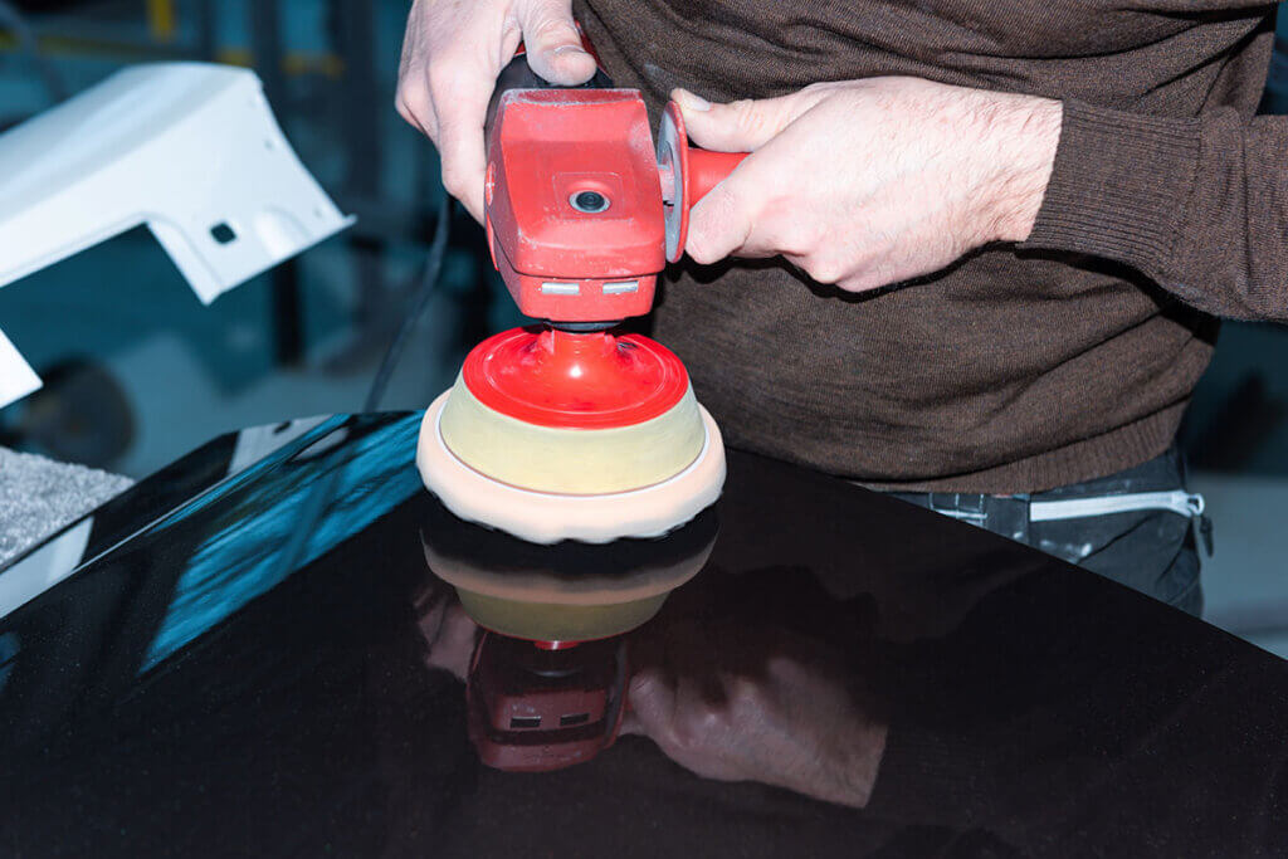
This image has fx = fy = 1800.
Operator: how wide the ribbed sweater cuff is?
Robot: About 90 mm.
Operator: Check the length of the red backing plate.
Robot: It's 122 mm long.
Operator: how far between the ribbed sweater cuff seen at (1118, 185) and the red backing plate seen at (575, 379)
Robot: About 313 mm apart.
